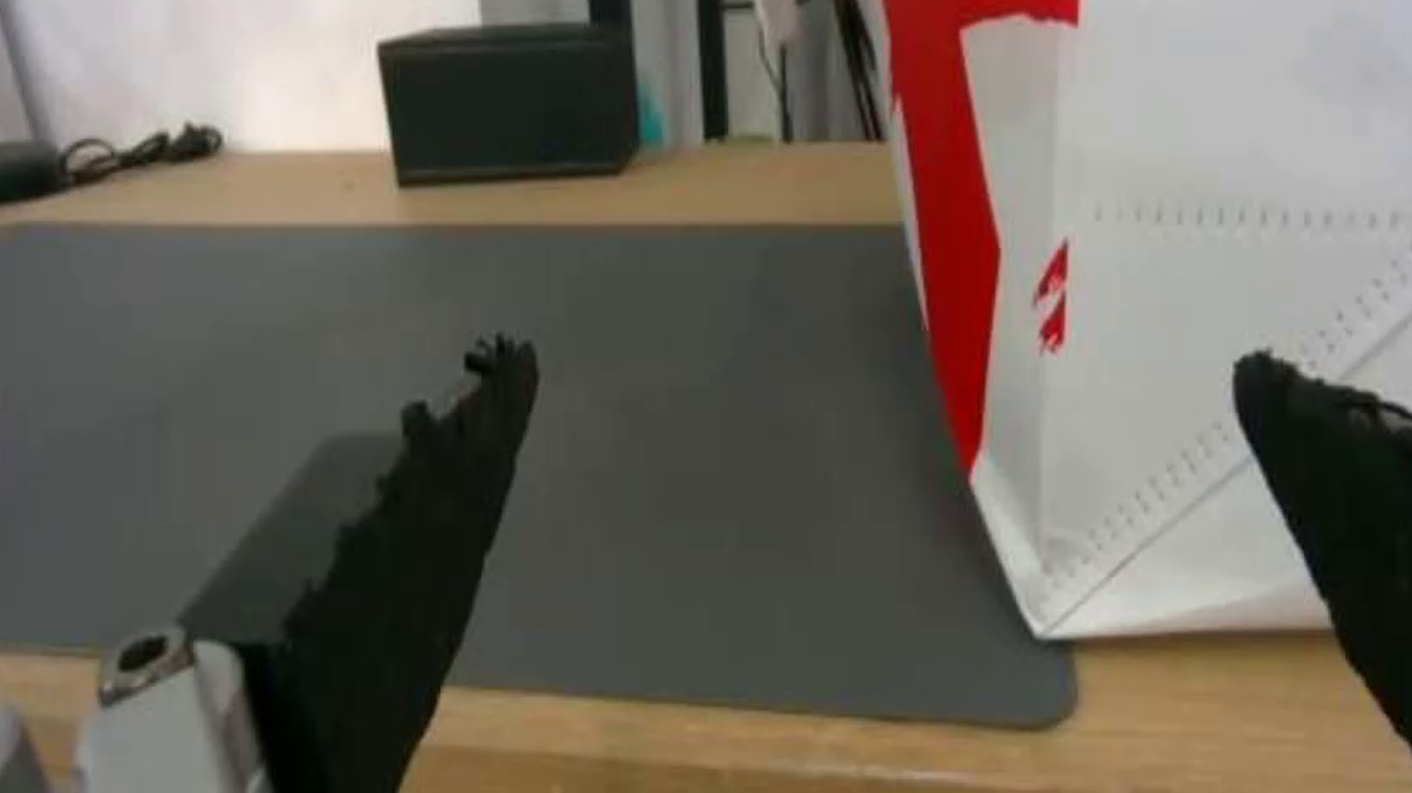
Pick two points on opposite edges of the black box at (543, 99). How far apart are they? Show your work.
True span ≈ 22.0 cm
Edge pixels: (388, 109), (636, 94)
Span in pixels = sqrt((636 - 388)^2 + (109 - 94)^2) = 248 px
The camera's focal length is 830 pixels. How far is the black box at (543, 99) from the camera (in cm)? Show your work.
Distance = focal length * true span / span in pixels = 830 * 22.0 / 248 = 73.6 cm
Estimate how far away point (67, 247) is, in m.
0.644
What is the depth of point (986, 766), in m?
0.257
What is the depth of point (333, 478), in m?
0.096
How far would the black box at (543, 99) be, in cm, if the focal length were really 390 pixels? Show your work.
Distance = focal length * true span / span in pixels = 390 * 22.0 / 248 = 34.6 cm
